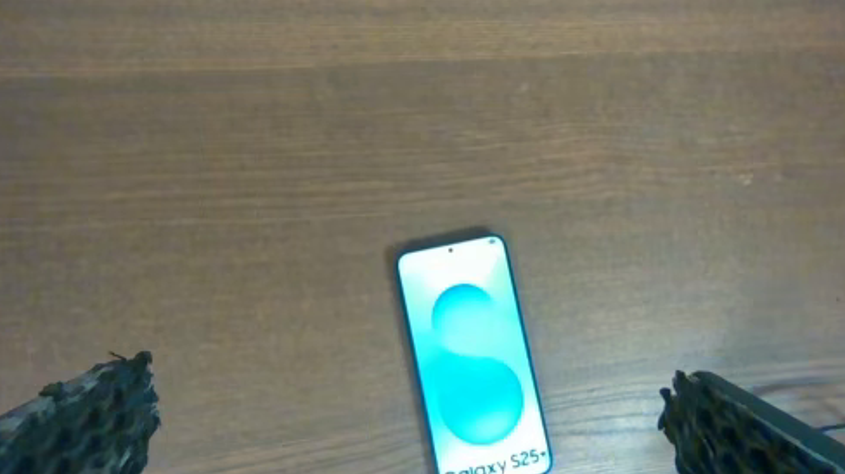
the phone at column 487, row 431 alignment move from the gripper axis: 4 cm to the right, 22 cm down
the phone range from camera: 36 cm
